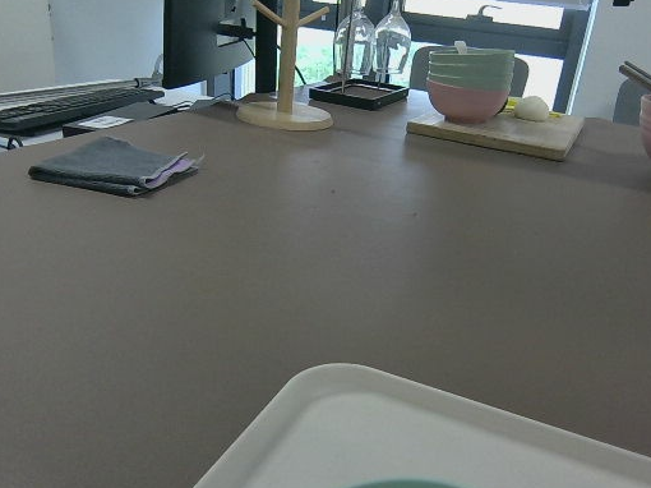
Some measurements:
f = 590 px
> What is the distance between the camera and the spot at pixel (596, 203)? Tell me briefly.
Somewhere near 66.7 centimetres.
> How do the spot at pixel (47, 10) and the spot at pixel (157, 353) compare, which is closer to the camera? Tell me briefly.
Should be the spot at pixel (157, 353).
> Tell me how far into the scene the spot at pixel (82, 224) sits, measured from the camera. Tell me briefly.
The depth is 49.4 centimetres.
> Given the spot at pixel (646, 251) and the spot at pixel (46, 451), return the one farther from the camera. Tell me briefly.
The spot at pixel (646, 251), by depth.
> How far are the spot at pixel (646, 251) and the spot at pixel (157, 353) from each other? Tell me briefly.
They're about 44.9 centimetres apart.
